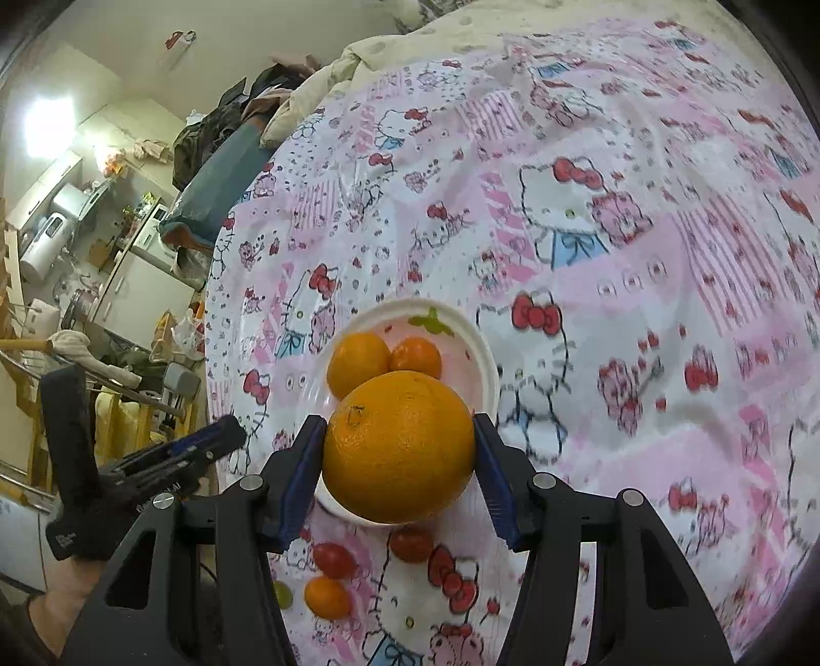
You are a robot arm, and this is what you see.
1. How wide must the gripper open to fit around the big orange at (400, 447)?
About 51 millimeters, judging by the image.
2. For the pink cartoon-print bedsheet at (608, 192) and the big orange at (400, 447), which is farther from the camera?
The pink cartoon-print bedsheet.
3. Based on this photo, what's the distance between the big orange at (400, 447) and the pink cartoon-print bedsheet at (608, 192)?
About 272 millimeters, straight-line.
